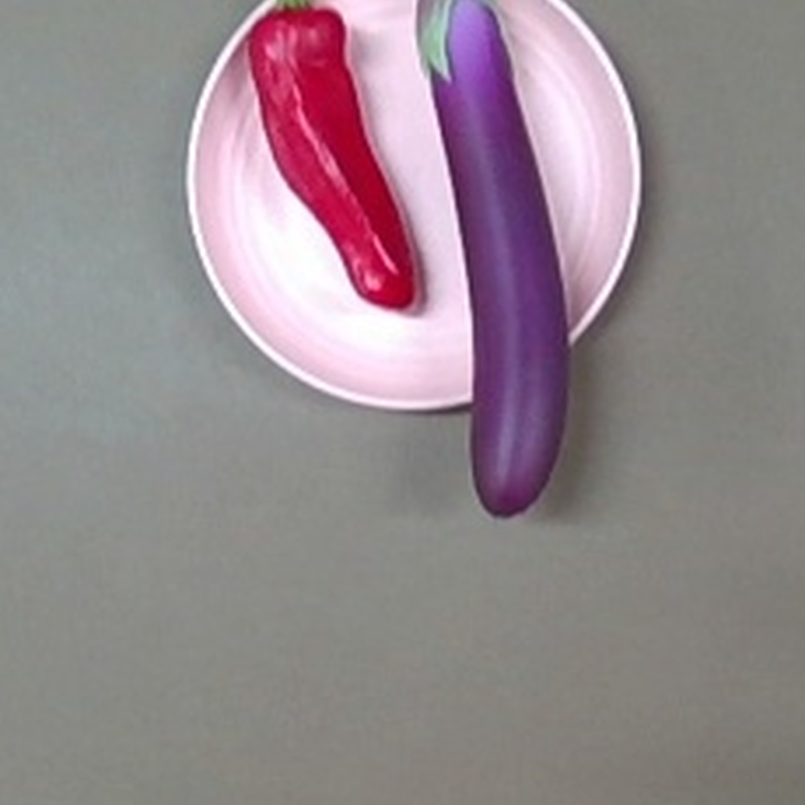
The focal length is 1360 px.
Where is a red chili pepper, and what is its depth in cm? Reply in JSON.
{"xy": [299, 47], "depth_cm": 56.9}
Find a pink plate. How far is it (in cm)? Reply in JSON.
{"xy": [274, 267], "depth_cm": 61.4}
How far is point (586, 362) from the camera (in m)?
0.620
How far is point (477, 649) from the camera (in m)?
0.636
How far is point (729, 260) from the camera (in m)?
0.612
